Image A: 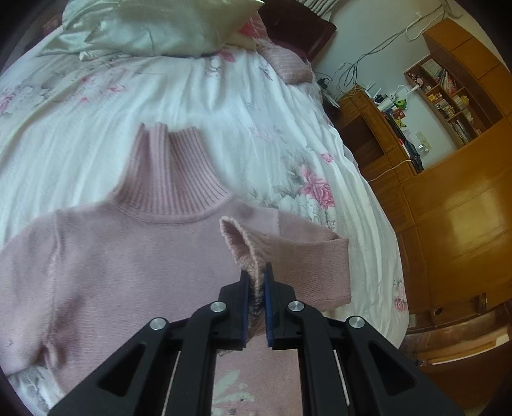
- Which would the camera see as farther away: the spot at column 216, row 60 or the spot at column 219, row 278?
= spot at column 216, row 60
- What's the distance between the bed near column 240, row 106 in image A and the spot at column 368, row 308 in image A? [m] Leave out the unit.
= 0.621
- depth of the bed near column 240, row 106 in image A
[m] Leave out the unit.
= 0.441
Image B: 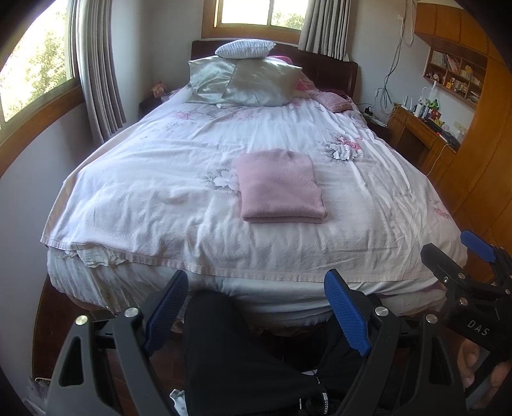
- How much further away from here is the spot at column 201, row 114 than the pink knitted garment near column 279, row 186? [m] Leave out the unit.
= 0.410
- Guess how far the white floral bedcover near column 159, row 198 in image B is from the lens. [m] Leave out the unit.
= 0.465
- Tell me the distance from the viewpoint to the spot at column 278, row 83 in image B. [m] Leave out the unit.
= 1.025
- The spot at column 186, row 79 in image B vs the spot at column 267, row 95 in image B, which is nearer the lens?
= spot at column 267, row 95 in image B
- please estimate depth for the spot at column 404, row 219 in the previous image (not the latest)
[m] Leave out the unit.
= 1.307
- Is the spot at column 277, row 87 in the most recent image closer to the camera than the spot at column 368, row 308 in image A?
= No
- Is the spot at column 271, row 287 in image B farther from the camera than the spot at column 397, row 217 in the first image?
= No
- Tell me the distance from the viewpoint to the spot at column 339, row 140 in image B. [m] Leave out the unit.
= 0.813
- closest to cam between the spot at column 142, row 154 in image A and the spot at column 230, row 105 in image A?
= spot at column 142, row 154 in image A
